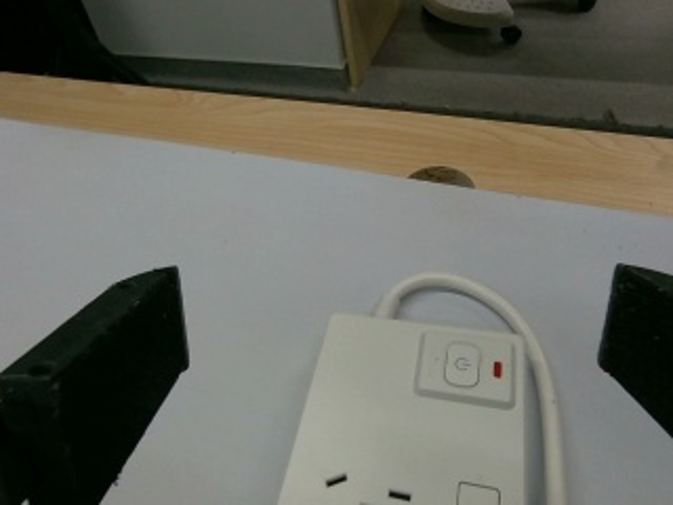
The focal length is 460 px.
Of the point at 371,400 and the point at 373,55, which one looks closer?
the point at 371,400

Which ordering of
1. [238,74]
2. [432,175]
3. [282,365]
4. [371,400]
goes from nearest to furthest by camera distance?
[371,400]
[282,365]
[432,175]
[238,74]

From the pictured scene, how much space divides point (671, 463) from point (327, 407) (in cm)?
13.6

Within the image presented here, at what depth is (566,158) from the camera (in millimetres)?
315

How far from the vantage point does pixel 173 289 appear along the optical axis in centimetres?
8.7

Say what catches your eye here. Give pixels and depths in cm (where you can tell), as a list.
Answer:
- switch (465, 369): 18.2 cm
- white cable (531, 344)

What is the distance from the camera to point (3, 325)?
0.269m

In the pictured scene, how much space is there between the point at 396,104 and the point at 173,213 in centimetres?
125.9

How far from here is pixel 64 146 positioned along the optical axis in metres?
0.382

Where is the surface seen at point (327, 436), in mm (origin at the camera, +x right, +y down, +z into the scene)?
(-3, 71, 176)

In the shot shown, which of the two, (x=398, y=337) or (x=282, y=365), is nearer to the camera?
(x=398, y=337)

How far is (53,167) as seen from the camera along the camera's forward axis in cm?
36.6

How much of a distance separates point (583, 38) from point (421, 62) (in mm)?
560

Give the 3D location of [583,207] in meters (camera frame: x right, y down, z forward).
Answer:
(0.143, -0.026, 0.259)

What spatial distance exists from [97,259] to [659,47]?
1.793 metres

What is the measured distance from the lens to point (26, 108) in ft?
1.547

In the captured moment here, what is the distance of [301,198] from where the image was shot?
0.980ft

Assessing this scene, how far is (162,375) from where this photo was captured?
82 mm
